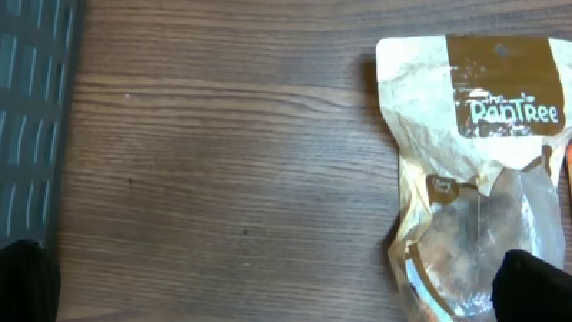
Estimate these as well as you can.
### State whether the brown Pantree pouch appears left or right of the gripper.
right

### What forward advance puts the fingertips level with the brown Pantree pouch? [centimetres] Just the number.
17.8

